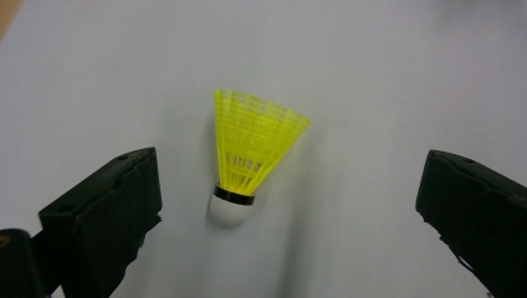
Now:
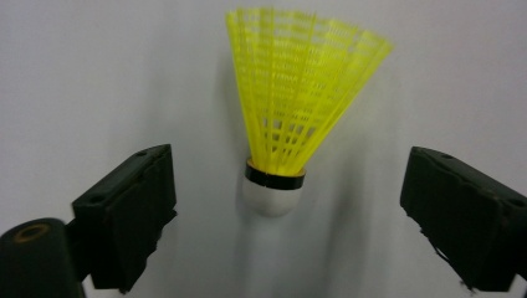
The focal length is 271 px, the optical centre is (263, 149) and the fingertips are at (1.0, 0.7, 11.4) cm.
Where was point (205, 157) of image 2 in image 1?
[187, 181]
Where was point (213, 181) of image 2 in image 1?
[190, 200]
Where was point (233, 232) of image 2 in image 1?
[200, 241]
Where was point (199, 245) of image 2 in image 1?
[173, 249]
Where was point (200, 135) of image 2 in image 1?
[185, 165]
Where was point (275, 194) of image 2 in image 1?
[234, 207]
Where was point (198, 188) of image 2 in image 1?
[178, 204]
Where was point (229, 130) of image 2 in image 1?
[207, 164]
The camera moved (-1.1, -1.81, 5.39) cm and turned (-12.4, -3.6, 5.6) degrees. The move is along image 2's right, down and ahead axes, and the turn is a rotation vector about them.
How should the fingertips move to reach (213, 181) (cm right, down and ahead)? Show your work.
Match in image 1: (190, 200)
Lens distortion: small
Corrected for the turn = (190, 200) rotated by (12.4, 3.6, -5.6) degrees = (212, 146)
Parallax in y = 146 - 181 = -35 px
Pixels from centre = 146 - 149 = -3 px
Depth = (focal length × move down - pixels from centre × move ahead) / parallax = (271 × (-1.81) - (-3) × 5.39) / (-35) = (-490.51 - (-16.17)) / (-35) = -474.34 / (-35) = 13.6 cm
Right of the camera = (x - centre x) × depth / focal length = (213 - 263) × 13.6 / 271 = -2.5 cm
Down from the camera = (y - centre y) × depth / focal length = (181 - 149) × 13.6 / 271 = 1.6 cm
Offset = (right, down, depth) - fingertips = (-2.5, 1.6, 13.6) - (1.0, 0.7, 11.4) = (-3.5, 0.9, 2.2) cm
Between the fingers? no
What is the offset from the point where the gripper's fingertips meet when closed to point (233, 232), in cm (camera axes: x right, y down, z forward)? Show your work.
Match in image 1: (200, 241)
Lens distortion: small
Corrected for the turn = (200, 241) rotated by (12.4, 3.6, -5.6) degrees = (226, 183)
Parallax in y = 183 - 232 = -49 px
Pixels from centre = 183 - 149 = 34 px
Depth = (focal length × move down - pixels from centre × move ahead) / parallax = (271 × (-1.81) - 34 × 5.39) / (-49) = (-490.51 - 183.26) / (-49) = -673.77 / (-49) = 13.8 cm
Right of the camera = (x - centre x) × depth / focal length = (233 - 263) × 13.8 / 271 = -1.5 cm
Down from the camera = (y - centre y) × depth / focal length = (232 - 149) × 13.8 / 271 = 4.2 cm
Offset = (right, down, depth) - fingertips = (-1.5, 4.2, 13.8) - (1.0, 0.7, 11.4) = (-2.5, 3.5, 2.4) cm
Between the fingers? no
